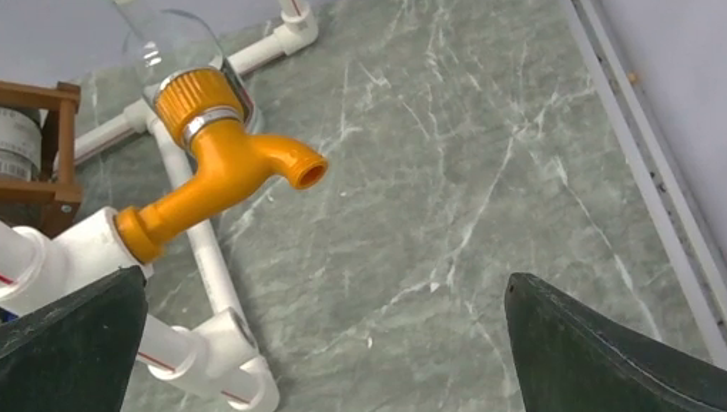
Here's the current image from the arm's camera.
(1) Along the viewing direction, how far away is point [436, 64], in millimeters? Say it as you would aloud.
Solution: six hundred sixty-nine millimetres
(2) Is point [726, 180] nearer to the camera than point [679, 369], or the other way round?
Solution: point [679, 369]
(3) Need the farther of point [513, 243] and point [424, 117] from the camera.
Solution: point [424, 117]
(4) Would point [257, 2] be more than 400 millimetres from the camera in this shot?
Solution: yes
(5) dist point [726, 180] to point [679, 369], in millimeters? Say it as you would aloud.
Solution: five hundred five millimetres
